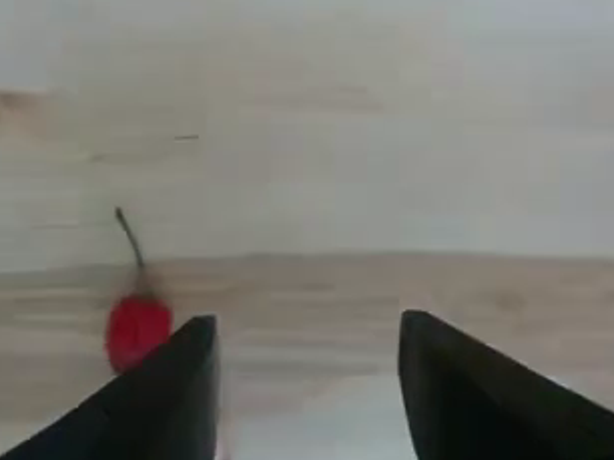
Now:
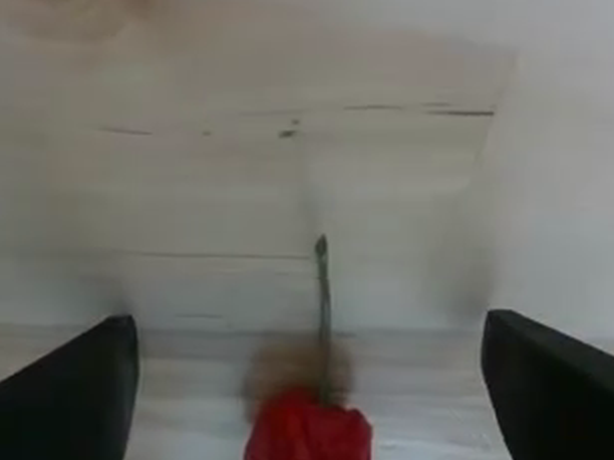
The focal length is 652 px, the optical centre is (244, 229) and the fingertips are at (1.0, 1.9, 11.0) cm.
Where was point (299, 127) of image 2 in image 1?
[103, 154]
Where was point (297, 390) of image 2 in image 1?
[128, 295]
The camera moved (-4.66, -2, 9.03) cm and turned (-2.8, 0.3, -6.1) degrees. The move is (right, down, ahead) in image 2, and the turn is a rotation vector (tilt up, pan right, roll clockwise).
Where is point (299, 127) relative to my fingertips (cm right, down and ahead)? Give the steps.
Match in image 1: (103, 154)
Lens distortion: small
Corrected for the turn = (103, 154) rotated by (2.8, -0.3, 6.1) degrees = (109, 107)
Parallax in x = 109 - 299 = -190 px
Pixels from centre = 109 - 244 = -135 px
Depth = (focal length * move right - pixels from centre * move ahead) / parallax = (652 * (-4.66) - (-135) * 9.03) / (-190) = (-3038.32 - (-1219.05)) / (-190) = -1819.27 / (-190) = 9.6 cm
Right of the camera = (x - centre x) * depth / focal length = (299 - 244) * 9.6 / 652 = 0.8 cm
Down from the camera = (y - centre y) * depth / focal length = (127 - 229) * 9.6 / 652 = -1.5 cm
From the fingertips = (right, down, depth) - fingertips = (0.8, -1.5, 9.6) - (1.0, 1.9, 11.0) = (-0.2, -3.4, -1.4) cm
Between the fingers? no
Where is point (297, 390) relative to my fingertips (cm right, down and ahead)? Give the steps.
Match in image 1: (128, 295)
Lens distortion: small
Corrected for the turn = (128, 295) rotated by (2.8, -0.3, 6.1) degrees = (120, 250)
Parallax in x = 120 - 297 = -177 px
Pixels from centre = 120 - 244 = -124 px
Depth = (focal length * move right - pixels from centre * move ahead) / parallax = (652 * (-4.66) - (-124) * 9.03) / (-177) = (-3038.32 - (-1119.72)) / (-177) = -1918.6 / (-177) = 10.8 cm
Right of the camera = (x - centre x) * depth / focal length = (297 - 244) * 10.8 / 652 = 0.9 cm
Down from the camera = (y - centre y) * depth / focal length = (390 - 229) * 10.8 / 652 = 2.7 cm
From the fingertips = (right, down, depth) - fingertips = (0.9, 2.7, 10.8) - (1.0, 1.9, 11.0) = (-0.1, 0.8, -0.2) cm
Between the fingers? yes
